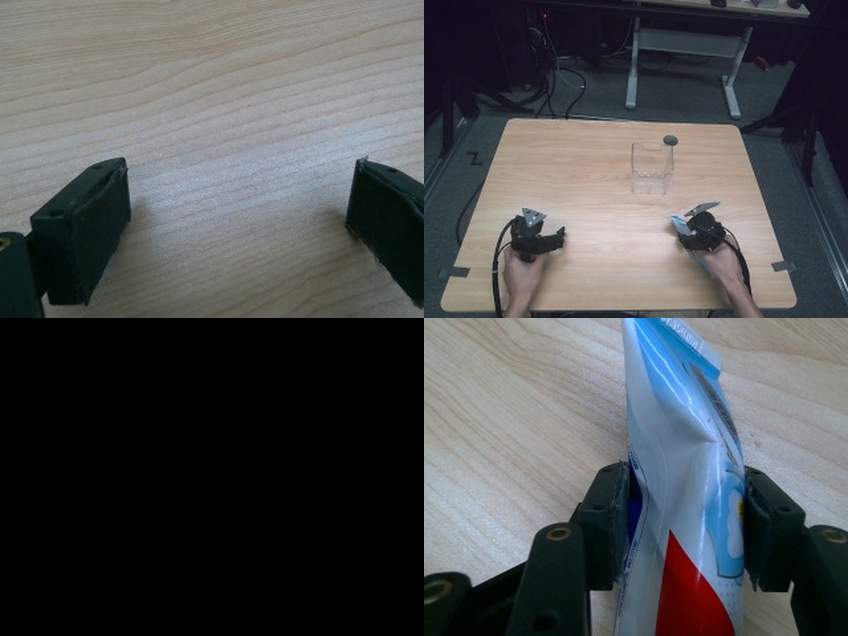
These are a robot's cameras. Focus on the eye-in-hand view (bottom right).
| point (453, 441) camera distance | 11.9cm |
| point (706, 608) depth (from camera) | 6.1cm |
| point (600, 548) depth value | 7.2cm |
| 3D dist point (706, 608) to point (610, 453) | 7.2cm |
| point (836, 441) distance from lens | 11.5cm |
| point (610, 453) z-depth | 11.7cm |
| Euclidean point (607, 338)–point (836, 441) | 10.7cm |
